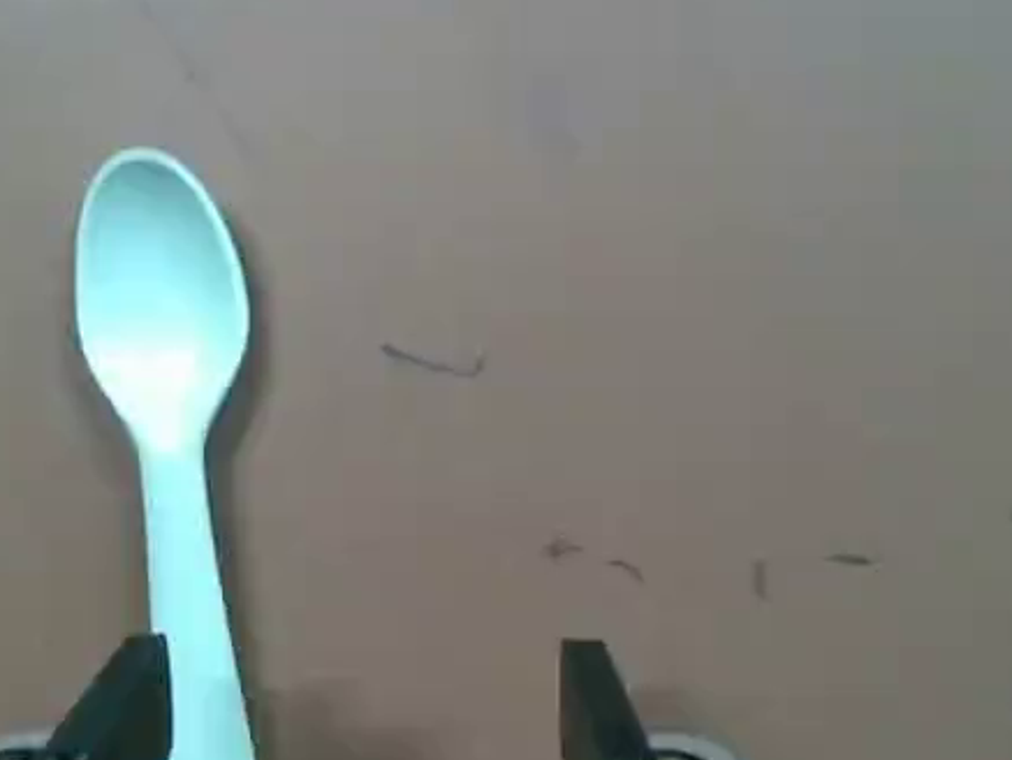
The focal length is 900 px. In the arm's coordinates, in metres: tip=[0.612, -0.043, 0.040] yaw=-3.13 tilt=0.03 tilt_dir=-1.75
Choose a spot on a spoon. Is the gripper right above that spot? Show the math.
Spoon: pixel (163, 290)
Spot straight below the gripper: (378, 604)
Offset right in the image: about -0.041 m
Offset up in the image: about 0.064 m
Image right, in the arm's axes = (cos(yaw), sin(yaw)) = (cos(-3.13), sin(-3.13)) = (-1.000, -0.012)
Image up, in the arm's axes = (-sin(yaw), cos(yaw)) = (0.012, -1.000)
Move = offset right * image right + offset up * image up = -0.041 * (-1.000, -0.012) + 0.064 * (0.012, -1.000) = (0.042, -0.064) m
Goal = tip + move = (0.612, -0.043) + (0.042, -0.064) = (0.654, -0.107) m
Length of the move = sqrt(0.042^2 + (-0.064)^2) = 0.077 m
Lined up (within 0.02 m)? 0.077 >= 0.02, so no
